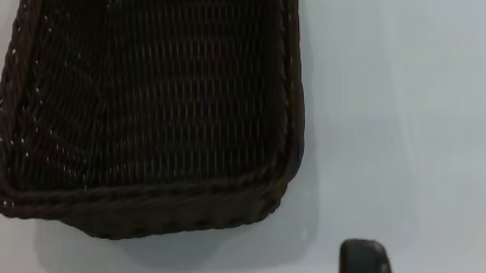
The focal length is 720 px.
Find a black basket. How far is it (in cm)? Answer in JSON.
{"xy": [153, 52], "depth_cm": 58.3}
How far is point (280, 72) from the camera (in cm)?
45.9
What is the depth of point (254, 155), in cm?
52.5
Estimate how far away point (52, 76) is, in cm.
51.5
